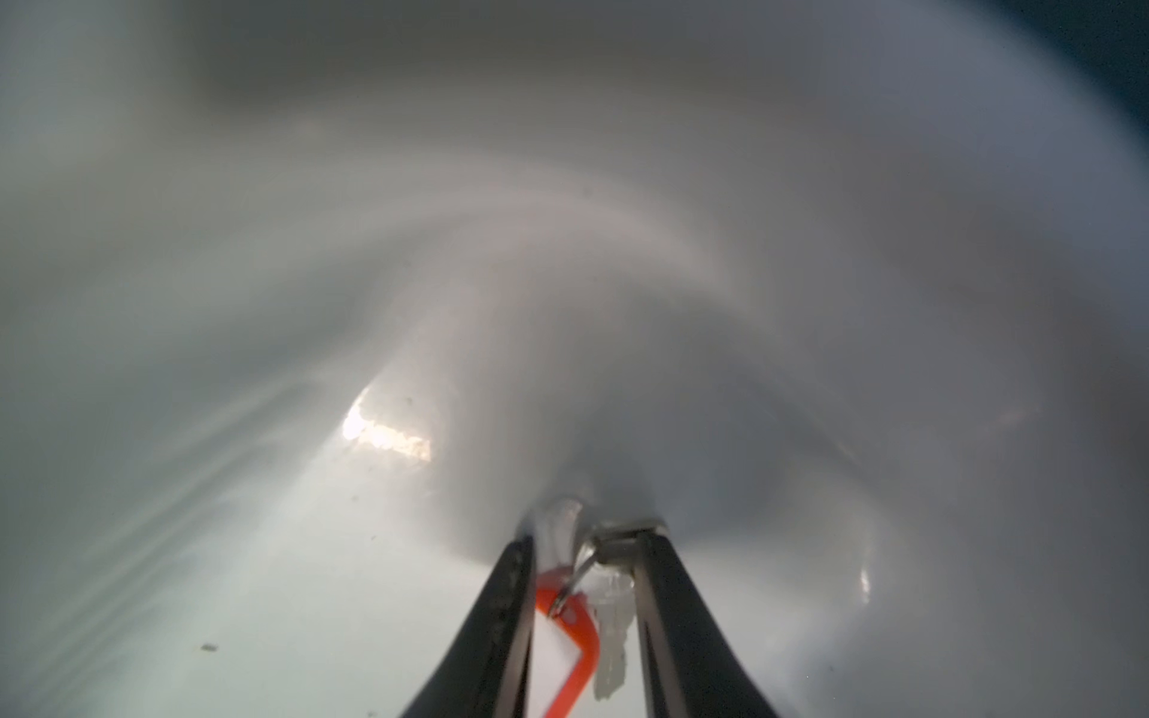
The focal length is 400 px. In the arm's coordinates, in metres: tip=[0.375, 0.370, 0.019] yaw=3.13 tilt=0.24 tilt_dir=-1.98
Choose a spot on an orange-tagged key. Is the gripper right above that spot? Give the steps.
Orange-tagged key: at (575, 611)
Spot straight below the gripper: (574, 579)
Offset right in the image ≈ 0.000 m
Offset up in the image ≈ -0.005 m
Image right, in the arm's axes = (cos(yaw), sin(yaw)) = (cos(3.13), sin(3.13)) = (-1.000, 0.012)
Image up, in the arm's axes = (-sin(yaw), cos(yaw)) = (-0.012, -1.000)
Move = offset right × image right + offset up × image up = 0.000 × (-1.000, 0.012) + (-0.005) × (-0.012, -1.000) = (0.000, 0.005) m
New position = tip + move = (0.375, 0.370) + (0.000, 0.005) = (0.375, 0.375) m
Length of the move = √(0.000² + 0.005²) = 0.005 m
Lined up (within 0.02 m)? 0.005 < 0.02, so yes
